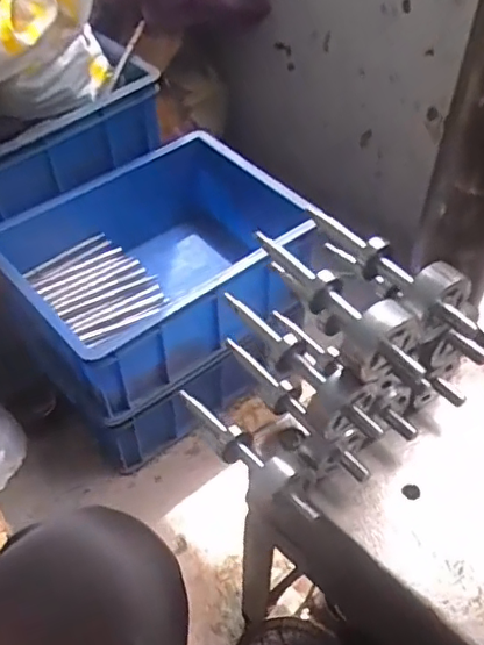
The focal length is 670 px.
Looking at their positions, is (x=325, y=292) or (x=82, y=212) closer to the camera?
(x=325, y=292)

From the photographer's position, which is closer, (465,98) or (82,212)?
(465,98)

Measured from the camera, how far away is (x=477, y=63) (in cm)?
41.1

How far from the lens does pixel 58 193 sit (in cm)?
99.7

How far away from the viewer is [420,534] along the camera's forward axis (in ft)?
1.573

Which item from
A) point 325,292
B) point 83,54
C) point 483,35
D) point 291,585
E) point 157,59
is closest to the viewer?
point 483,35

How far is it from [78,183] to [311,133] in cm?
51.6

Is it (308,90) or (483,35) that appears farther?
(308,90)

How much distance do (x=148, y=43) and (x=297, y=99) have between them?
0.964 feet

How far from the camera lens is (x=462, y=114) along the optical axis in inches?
16.84

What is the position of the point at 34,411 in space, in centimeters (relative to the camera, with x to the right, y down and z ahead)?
(-31.6, 13.9, 102.7)

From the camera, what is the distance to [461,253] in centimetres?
50.3

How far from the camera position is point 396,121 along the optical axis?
1.266 meters

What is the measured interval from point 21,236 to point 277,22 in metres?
0.637

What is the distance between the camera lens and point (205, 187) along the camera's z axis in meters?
1.100

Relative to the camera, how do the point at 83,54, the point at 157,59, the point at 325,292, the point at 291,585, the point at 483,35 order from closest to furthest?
the point at 483,35, the point at 325,292, the point at 291,585, the point at 83,54, the point at 157,59

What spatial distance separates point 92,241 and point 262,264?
28.8 centimetres

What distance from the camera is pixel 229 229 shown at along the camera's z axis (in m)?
1.114

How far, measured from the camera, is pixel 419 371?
1.391 feet

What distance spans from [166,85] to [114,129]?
266 millimetres

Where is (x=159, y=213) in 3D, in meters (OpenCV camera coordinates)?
(-0.130, -0.170, 1.109)

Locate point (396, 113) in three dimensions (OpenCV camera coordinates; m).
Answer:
(0.277, -0.368, 1.254)

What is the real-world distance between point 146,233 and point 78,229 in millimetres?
121
